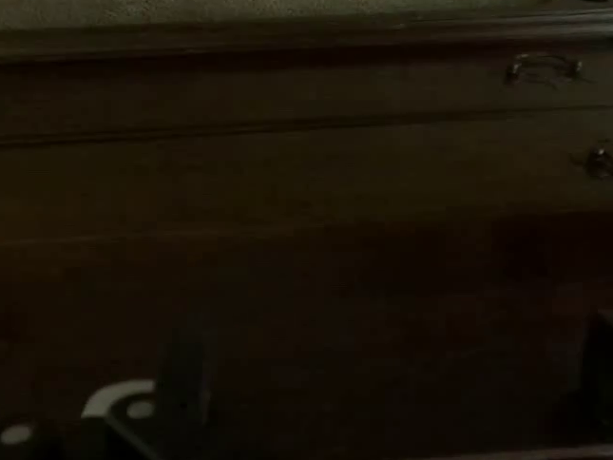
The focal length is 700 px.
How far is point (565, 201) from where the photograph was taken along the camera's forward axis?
0.506 meters

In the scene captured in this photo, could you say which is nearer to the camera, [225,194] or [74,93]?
[225,194]

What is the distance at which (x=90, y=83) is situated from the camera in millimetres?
666

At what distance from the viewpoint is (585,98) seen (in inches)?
25.36

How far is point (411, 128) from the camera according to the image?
0.598 metres

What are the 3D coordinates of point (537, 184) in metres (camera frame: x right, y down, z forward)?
(0.169, -0.033, 0.525)

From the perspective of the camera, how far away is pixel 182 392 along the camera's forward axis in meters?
0.122

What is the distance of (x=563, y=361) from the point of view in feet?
0.623

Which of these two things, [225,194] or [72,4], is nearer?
[225,194]

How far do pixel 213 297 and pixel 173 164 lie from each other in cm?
35.1

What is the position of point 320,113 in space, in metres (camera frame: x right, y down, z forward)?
(0.012, -0.103, 0.620)

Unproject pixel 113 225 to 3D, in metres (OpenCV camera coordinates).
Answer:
(-0.133, -0.003, 0.475)

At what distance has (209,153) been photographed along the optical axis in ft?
1.833

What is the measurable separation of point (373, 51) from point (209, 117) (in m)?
0.219

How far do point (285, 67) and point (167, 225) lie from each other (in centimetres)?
28.9

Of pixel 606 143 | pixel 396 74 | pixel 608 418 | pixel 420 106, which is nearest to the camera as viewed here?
pixel 608 418

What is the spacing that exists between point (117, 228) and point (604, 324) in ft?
1.227

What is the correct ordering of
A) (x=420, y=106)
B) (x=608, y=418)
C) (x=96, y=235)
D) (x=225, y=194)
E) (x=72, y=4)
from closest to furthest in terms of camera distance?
(x=608, y=418)
(x=96, y=235)
(x=225, y=194)
(x=420, y=106)
(x=72, y=4)

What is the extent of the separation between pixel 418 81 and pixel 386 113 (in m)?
0.076

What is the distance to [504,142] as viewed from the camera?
1.893 feet

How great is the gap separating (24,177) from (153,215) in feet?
0.390

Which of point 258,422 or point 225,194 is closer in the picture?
point 258,422

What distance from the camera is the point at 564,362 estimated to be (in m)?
0.189
